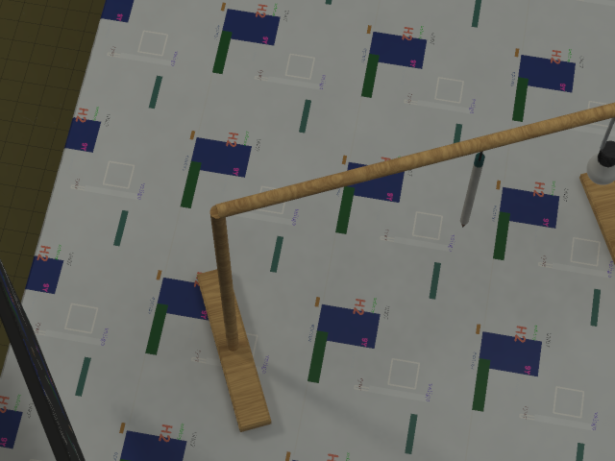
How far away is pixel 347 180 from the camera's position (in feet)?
3.646

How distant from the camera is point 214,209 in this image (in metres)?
1.105

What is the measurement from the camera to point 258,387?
4.453ft

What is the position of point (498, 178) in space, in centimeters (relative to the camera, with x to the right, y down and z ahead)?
(19.0, -5.2, 146.1)

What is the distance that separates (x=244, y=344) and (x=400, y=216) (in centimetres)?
20.4

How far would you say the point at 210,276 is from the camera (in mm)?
1403

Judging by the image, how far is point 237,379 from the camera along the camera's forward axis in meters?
1.360

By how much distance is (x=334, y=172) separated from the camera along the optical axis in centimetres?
146.3

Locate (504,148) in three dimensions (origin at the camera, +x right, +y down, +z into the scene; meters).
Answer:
(0.197, -0.082, 1.475)

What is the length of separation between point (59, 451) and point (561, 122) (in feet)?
1.554

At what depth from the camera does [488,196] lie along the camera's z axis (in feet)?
4.766

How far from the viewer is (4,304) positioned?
3.060 feet

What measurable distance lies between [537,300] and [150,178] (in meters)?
0.398

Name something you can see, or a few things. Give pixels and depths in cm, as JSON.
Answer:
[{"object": "pen", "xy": [472, 189], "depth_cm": 120.2}]

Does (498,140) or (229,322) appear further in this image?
(229,322)

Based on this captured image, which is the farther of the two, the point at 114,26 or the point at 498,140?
the point at 114,26

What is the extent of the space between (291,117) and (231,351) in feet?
0.855
